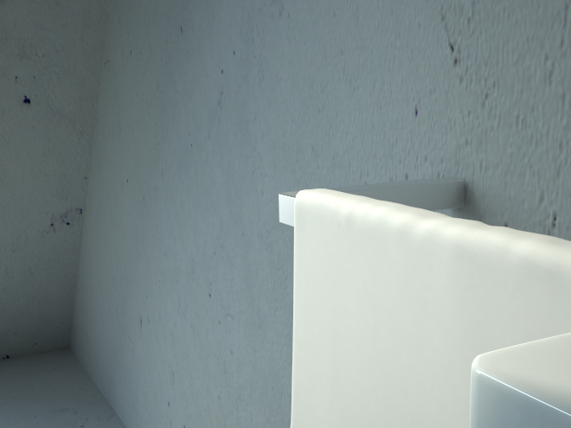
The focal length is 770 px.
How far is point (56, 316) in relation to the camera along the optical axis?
273 centimetres

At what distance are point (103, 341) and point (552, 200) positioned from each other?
1895 millimetres

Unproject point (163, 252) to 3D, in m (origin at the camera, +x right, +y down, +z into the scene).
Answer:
(-0.28, 0.09, 1.73)

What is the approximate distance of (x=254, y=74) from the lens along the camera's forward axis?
122 cm

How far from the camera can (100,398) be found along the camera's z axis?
2.42 metres

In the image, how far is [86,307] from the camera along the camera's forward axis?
100 inches

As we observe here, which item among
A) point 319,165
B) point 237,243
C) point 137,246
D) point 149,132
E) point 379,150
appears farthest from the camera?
point 137,246

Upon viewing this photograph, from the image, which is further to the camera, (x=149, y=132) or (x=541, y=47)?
(x=149, y=132)

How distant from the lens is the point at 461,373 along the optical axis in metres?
0.51

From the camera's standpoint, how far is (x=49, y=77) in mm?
2011

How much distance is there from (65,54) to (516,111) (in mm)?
1517

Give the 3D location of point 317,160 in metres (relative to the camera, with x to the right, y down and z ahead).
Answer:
(0.04, -0.07, 1.07)

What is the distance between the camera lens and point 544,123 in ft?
2.29

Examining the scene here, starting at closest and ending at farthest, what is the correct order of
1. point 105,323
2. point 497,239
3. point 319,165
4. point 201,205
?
1. point 497,239
2. point 319,165
3. point 201,205
4. point 105,323

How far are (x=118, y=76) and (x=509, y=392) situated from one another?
6.00 feet

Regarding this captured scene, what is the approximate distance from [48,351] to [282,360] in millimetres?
1876

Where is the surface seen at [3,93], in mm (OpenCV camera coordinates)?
(-741, -316, 1989)

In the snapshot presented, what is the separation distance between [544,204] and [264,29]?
23.7 inches

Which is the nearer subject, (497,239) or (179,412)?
(497,239)

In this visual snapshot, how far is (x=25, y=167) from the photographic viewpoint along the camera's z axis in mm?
2193

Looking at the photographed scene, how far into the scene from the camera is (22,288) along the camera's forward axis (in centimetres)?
255

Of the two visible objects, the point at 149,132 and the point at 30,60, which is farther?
the point at 30,60

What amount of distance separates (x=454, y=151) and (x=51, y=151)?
1.63 metres
